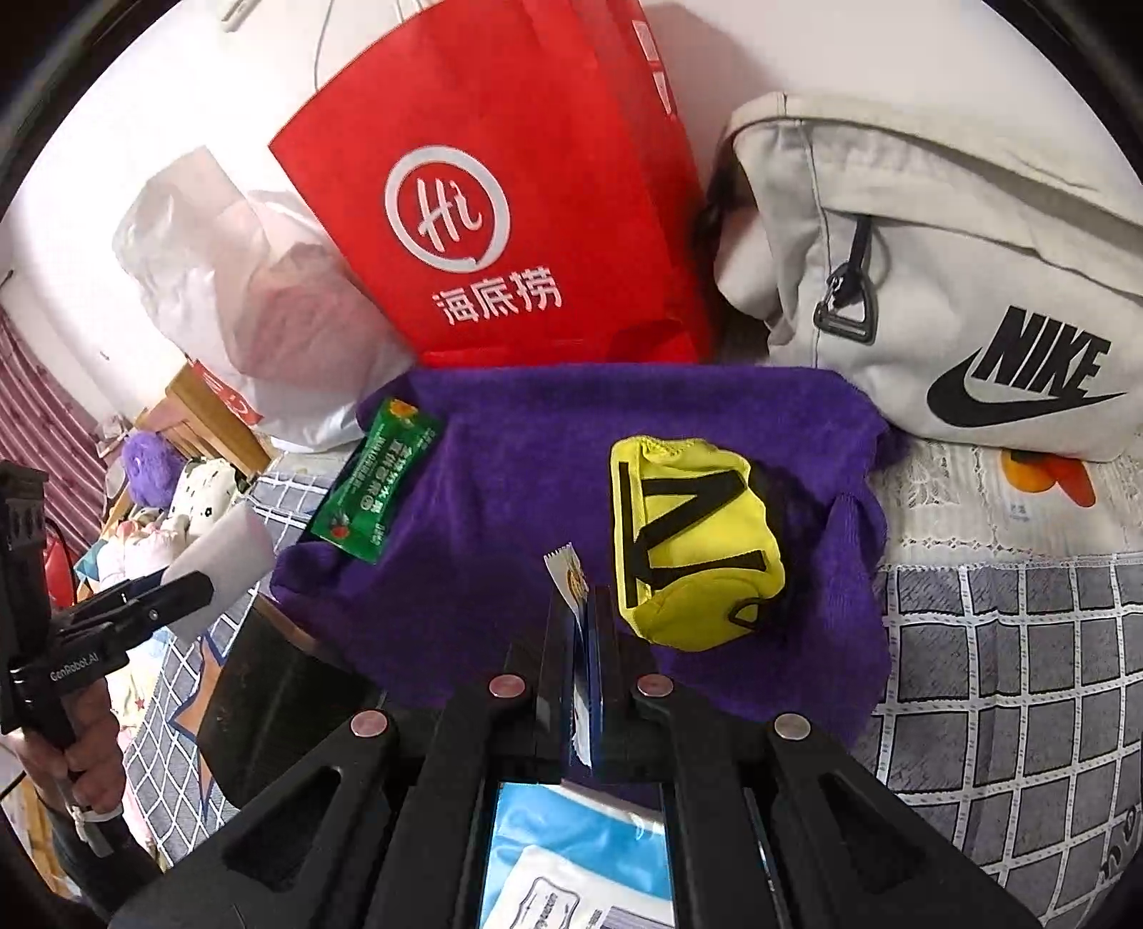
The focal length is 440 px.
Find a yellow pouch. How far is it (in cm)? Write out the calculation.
Pixel: (684, 562)
Edges: (614, 546), (776, 537)
Apparent size = sqrt((776 - 614)**2 + (546 - 537)**2) = 162 px
Physical size ~ 7.4 cm
Depth = focal length * physical size / apparent size = 440 * 7.4 / 162 = 20.1 cm
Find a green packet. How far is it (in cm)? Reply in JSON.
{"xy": [355, 517], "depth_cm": 28.4}
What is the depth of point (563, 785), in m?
0.11
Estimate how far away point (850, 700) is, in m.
0.12
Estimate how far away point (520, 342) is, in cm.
27.8
